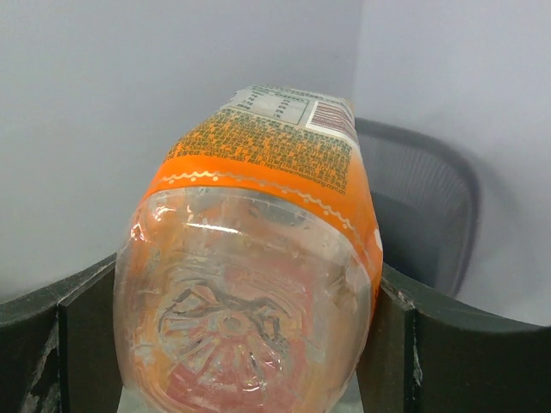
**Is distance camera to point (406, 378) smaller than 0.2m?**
Yes.

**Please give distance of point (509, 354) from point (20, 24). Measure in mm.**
515mm.

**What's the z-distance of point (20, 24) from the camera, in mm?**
395mm.

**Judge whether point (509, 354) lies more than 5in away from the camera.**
No.

